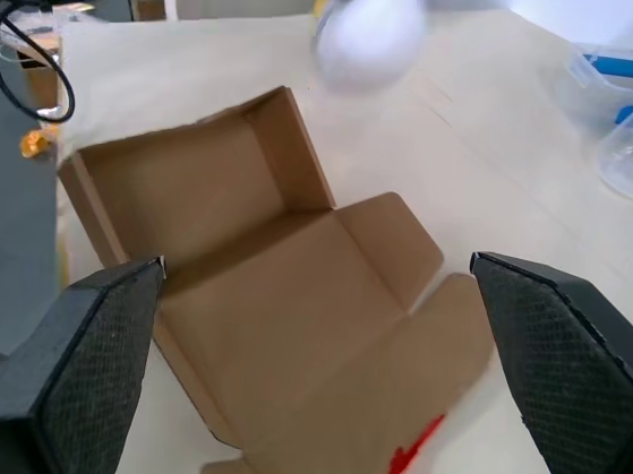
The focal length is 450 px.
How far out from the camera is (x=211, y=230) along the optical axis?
0.297 metres

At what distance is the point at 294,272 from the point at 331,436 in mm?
96

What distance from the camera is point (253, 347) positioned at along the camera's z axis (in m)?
0.237

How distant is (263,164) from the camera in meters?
0.327

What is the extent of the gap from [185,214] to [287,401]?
0.441 ft

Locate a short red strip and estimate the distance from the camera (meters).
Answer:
[400, 460], 0.220 meters

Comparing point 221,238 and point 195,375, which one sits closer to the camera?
point 195,375

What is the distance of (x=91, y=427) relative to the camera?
64 millimetres

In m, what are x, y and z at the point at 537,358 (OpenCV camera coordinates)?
(0.038, 0.021, 0.078)

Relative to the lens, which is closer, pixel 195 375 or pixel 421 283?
pixel 195 375

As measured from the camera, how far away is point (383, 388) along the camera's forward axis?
0.811 feet

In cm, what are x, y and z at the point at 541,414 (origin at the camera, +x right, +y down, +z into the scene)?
(3.8, 3.0, 7.6)

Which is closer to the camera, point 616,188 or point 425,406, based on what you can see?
point 425,406

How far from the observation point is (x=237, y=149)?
31.4 centimetres

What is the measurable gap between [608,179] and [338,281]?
0.329 meters

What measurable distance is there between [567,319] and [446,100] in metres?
0.524

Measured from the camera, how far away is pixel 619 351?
0.063 meters

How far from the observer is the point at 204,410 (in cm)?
21.0
